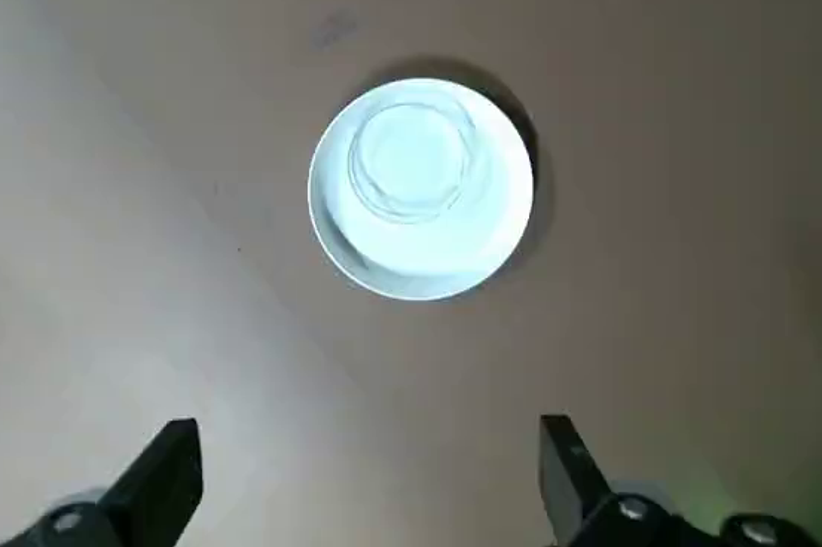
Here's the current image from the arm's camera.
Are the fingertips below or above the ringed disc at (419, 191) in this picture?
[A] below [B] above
[A]

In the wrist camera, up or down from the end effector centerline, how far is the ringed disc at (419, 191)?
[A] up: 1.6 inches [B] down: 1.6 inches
[A]

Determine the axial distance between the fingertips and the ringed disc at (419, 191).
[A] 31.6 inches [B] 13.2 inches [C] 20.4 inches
[B]

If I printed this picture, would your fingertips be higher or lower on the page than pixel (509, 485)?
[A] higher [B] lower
[A]

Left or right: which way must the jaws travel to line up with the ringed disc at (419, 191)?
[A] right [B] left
[A]

